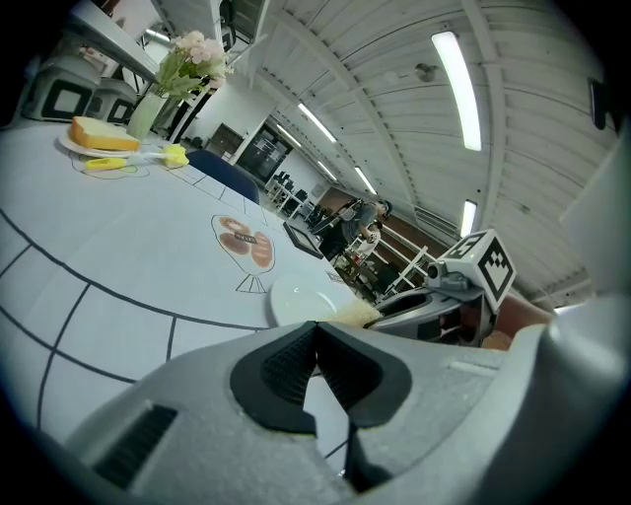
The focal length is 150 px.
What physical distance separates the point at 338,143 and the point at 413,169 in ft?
7.17

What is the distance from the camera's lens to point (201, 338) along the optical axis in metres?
0.08

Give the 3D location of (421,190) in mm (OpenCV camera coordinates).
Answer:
(2533, -1386, 2988)

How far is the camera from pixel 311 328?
95mm

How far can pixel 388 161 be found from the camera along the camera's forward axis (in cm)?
293.3

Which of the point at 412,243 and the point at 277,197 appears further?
the point at 277,197

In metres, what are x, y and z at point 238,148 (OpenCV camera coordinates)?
(-2.267, -2.946, 3.590)

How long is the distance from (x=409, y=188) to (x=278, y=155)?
4.00 meters

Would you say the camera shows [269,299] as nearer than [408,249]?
Yes

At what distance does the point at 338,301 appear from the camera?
1.004 ft

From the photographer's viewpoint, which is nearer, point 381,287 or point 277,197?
point 381,287

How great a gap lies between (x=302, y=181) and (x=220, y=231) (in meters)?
4.92

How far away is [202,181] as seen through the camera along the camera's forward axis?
0.31m

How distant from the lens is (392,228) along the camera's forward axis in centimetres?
420.3

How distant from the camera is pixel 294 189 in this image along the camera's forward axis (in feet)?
15.22

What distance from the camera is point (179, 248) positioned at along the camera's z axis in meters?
0.13

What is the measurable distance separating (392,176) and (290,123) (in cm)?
356.3

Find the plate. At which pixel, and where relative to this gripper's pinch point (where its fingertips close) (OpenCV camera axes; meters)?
[295,297], offset (-0.037, 0.017, 0.098)
